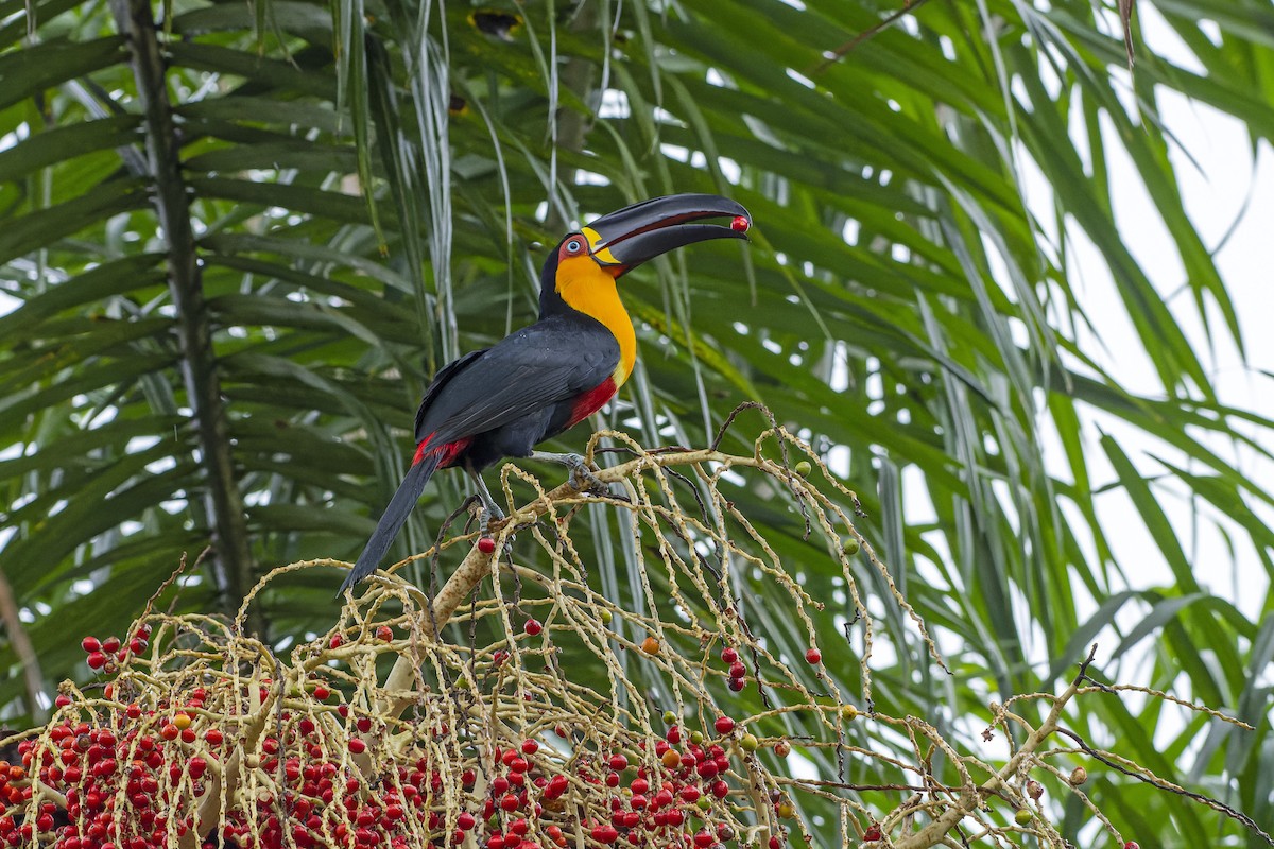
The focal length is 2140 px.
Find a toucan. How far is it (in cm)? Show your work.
Location: (547, 356)
Edges: (340, 588), (700, 195)
Apparent size = sqrt((700 - 340)^2 + (588 - 195)^2) = 533 px
Actual size ≈ 39.0 cm
Depth = focal length * actual size / apparent size = 2140 * 39.0 / 533 = 156.6 cm
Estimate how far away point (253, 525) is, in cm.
185.5
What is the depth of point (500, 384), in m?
1.521
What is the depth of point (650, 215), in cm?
158.3
